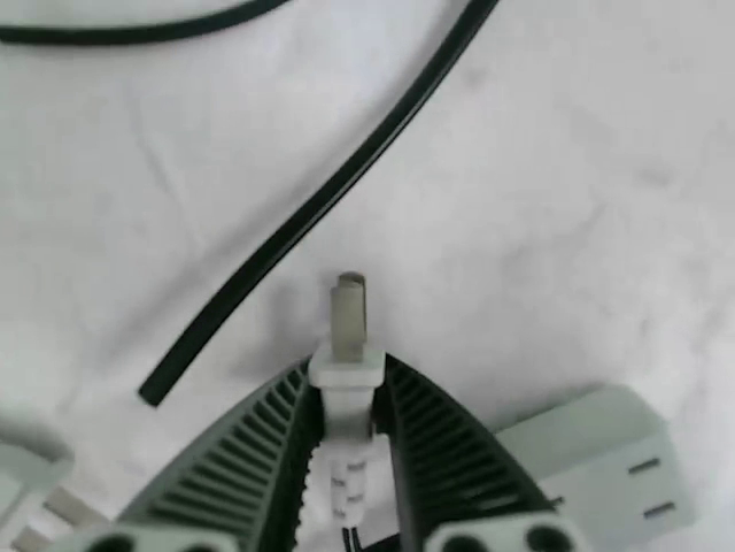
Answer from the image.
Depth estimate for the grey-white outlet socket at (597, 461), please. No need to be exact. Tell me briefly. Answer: 12cm, roughly.
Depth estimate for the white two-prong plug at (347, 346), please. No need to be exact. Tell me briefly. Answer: 11cm, roughly.
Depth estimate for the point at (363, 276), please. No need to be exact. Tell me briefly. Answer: 11cm, roughly.
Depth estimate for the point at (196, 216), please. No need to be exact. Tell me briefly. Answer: 11cm, roughly.
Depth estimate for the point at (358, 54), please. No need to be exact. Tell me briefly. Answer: 10cm, roughly.
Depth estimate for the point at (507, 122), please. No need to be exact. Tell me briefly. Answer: 11cm, roughly.
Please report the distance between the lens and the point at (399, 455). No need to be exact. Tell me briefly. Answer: Around 10cm.
